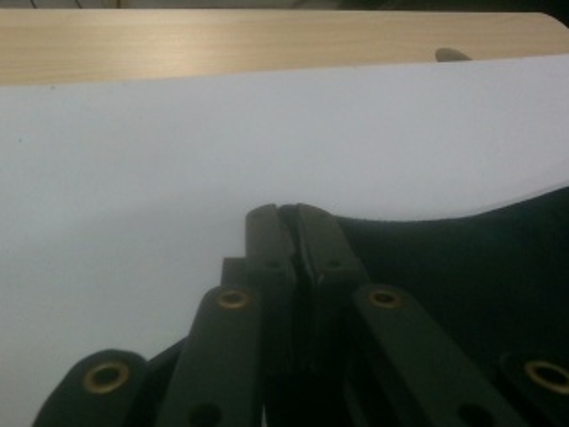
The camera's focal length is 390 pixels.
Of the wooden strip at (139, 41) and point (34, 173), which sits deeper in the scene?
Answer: wooden strip at (139, 41)
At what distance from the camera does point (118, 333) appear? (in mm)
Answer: 140
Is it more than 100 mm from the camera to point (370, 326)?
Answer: No.
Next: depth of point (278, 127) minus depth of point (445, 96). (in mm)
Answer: -77
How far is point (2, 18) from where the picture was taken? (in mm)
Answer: 233
